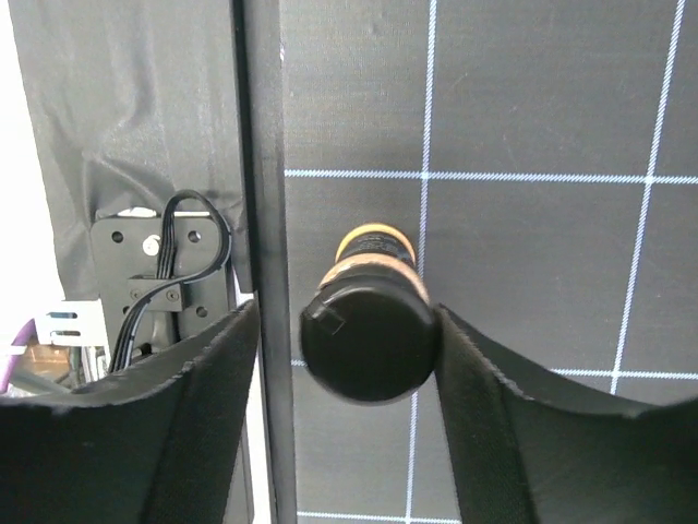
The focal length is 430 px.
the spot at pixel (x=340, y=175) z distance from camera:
8.4 inches
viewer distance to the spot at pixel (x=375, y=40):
7.8 inches
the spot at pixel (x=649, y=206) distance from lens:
8.2 inches
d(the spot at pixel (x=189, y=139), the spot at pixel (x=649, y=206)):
9.0 inches
